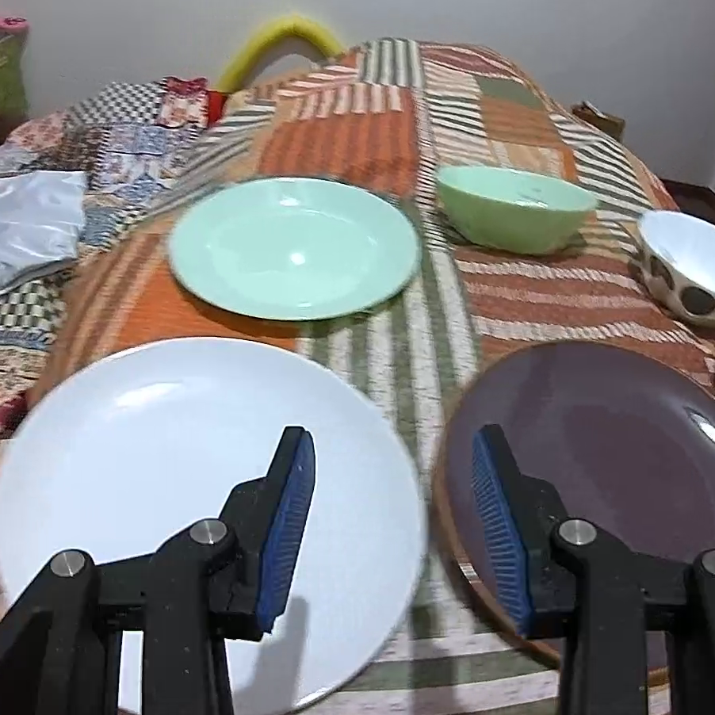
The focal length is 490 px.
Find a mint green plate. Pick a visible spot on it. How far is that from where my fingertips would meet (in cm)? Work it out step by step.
Where the fingertips would meet: at (395, 443), depth ≈ 13.1 cm
Mint green plate: at (292, 245), depth ≈ 36.3 cm
Ahead = object depth - fingertip depth = 36.3 - 13.1 = 23.2 cm
Right of the fingertips ≈ -7.9 cm
Down from the fingertips ≈ -8.9 cm
Total distance = sqrt(ahead^2 + right^2 + down^2) = sqrt(23.2^2 + (-7.9)^2 + (-8.9)^2) = 26.1 cm
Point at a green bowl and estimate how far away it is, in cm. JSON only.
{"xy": [514, 205], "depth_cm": 35.1}
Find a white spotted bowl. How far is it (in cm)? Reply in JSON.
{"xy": [704, 265], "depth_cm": 41.0}
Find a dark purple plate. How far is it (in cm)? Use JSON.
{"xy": [617, 479], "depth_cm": 21.6}
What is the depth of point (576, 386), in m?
0.256
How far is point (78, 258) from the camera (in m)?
0.550
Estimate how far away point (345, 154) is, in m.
0.484
